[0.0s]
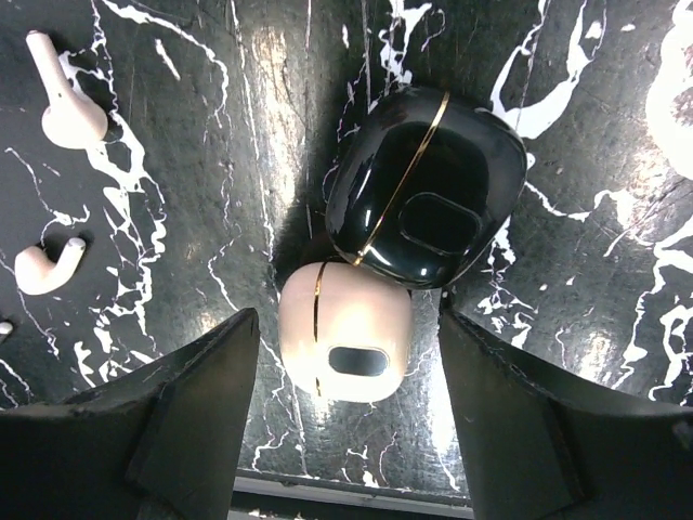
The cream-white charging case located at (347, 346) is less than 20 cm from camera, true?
yes
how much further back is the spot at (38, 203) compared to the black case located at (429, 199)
5.1 cm
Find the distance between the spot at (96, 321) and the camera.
18.4 cm
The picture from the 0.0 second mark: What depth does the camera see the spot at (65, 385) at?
21.4 cm
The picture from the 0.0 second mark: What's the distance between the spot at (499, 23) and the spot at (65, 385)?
24.5 cm
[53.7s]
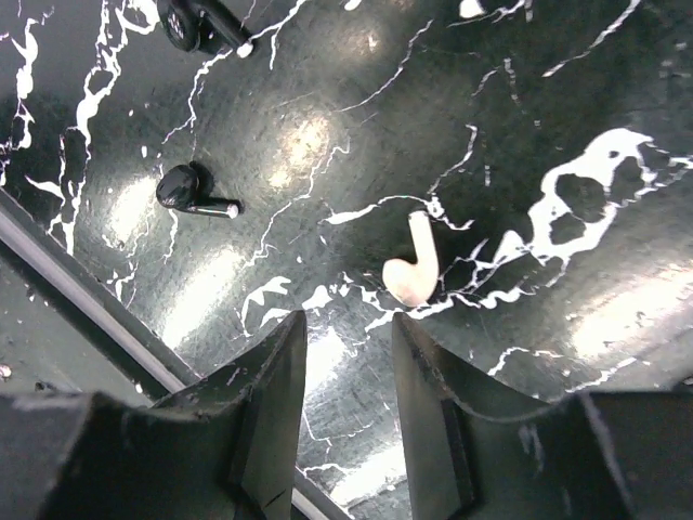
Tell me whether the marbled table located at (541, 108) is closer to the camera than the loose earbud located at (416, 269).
yes
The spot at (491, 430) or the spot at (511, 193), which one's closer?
the spot at (491, 430)
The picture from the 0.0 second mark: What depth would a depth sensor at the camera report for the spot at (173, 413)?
8.0 cm
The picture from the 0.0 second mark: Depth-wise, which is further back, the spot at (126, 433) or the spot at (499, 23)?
the spot at (499, 23)
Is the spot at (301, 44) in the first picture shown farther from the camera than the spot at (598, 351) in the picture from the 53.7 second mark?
no
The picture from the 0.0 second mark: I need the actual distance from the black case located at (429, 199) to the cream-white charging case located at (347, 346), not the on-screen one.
5.0 cm
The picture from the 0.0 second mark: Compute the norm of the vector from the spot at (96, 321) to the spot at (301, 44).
14.7 cm
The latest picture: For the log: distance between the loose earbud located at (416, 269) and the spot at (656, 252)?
7.1 cm
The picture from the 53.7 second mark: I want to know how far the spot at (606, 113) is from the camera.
11.4 cm
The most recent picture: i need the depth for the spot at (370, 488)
20.3 cm
